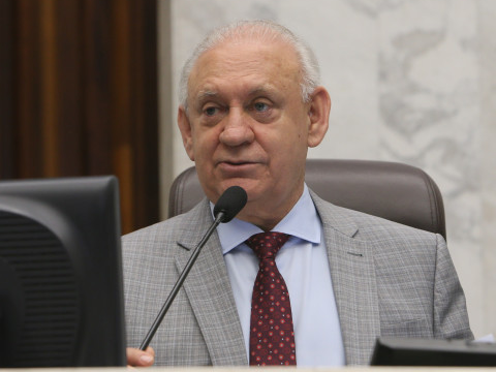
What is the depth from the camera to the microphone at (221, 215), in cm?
447.5
